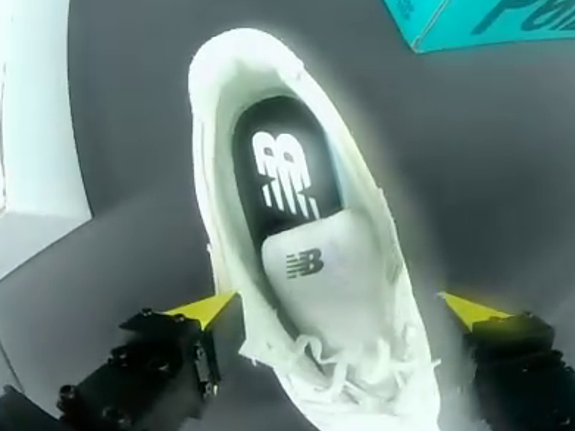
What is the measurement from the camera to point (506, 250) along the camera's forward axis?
214 millimetres

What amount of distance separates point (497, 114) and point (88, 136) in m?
0.366

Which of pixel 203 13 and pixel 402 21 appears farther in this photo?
pixel 203 13

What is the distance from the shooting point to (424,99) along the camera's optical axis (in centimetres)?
21.9

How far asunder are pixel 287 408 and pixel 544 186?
30.1 cm

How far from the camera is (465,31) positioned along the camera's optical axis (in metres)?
0.189

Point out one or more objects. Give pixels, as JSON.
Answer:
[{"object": "dark insole", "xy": [277, 172]}]

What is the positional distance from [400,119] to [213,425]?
30.4cm

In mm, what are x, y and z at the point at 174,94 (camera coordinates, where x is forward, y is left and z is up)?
(229, 96, 94)

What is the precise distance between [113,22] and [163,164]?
0.560ft

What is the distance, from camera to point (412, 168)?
219 millimetres

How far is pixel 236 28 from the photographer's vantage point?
227 millimetres

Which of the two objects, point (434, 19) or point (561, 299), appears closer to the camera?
point (434, 19)

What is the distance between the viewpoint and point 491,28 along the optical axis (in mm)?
186

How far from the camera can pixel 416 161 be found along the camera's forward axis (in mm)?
219

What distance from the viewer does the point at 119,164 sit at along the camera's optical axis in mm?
230

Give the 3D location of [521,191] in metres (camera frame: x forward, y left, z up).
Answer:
(0.214, -0.202, 0.016)
